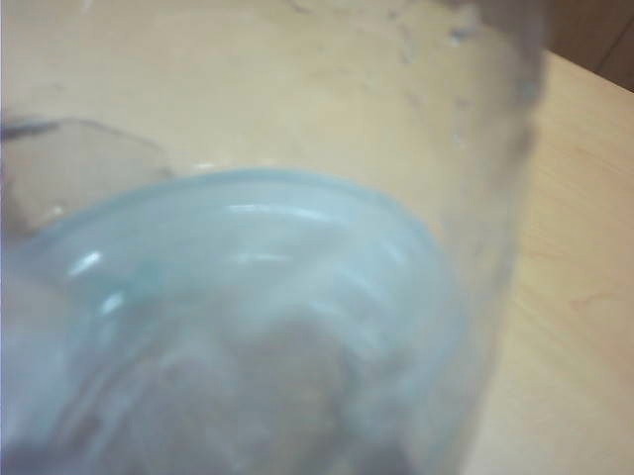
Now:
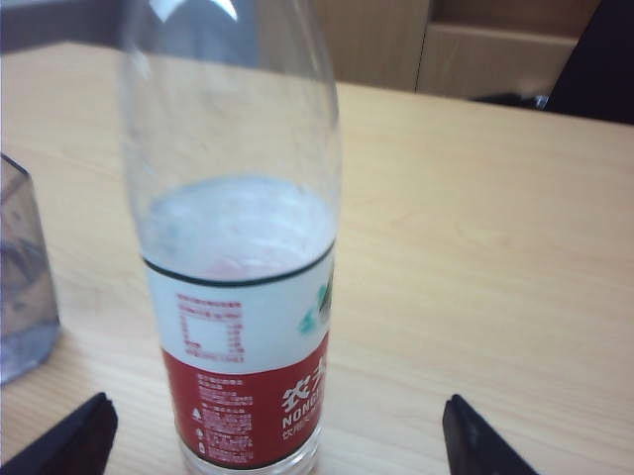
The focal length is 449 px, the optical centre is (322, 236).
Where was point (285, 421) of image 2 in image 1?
out of view
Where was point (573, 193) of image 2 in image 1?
out of view
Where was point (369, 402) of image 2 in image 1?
out of view
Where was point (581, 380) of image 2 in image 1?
out of view
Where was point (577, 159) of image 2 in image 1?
out of view
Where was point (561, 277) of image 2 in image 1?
out of view
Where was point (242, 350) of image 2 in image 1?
out of view
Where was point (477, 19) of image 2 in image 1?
out of view
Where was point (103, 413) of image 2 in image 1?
on the gripper
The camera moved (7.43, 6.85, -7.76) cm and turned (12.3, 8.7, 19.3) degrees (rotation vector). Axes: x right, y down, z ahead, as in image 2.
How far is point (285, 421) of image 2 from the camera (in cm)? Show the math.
In image 1: out of view, so can't triangulate
Depth by eye ≈ 16.4 cm
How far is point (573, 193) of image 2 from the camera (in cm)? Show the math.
In image 1: out of view, so can't triangulate
Depth by eye ≈ 47.7 cm
